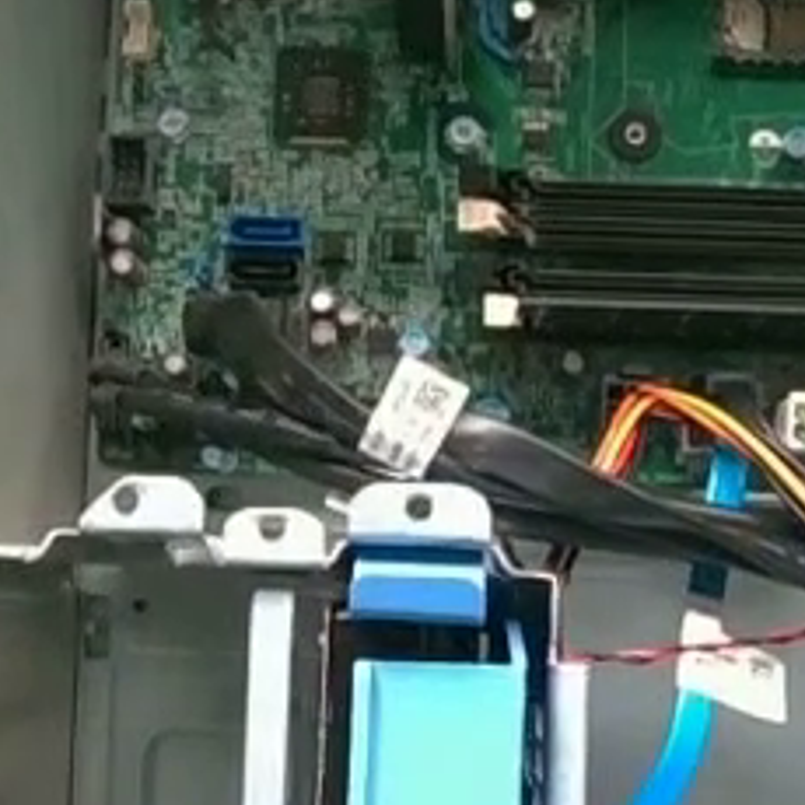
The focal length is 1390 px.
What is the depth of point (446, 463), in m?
0.247
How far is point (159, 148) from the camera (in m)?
0.312
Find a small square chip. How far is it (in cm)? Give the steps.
Pixel: (320, 75)
Endpoints: (322, 47), (322, 145)
Apparent span = 145 - 47 = 98 px
Real span ≈ 2.3 cm
Depth = focal length · real span / apparent span = 1390 · 2.3 / 98 = 32.6 cm
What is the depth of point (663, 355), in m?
0.308
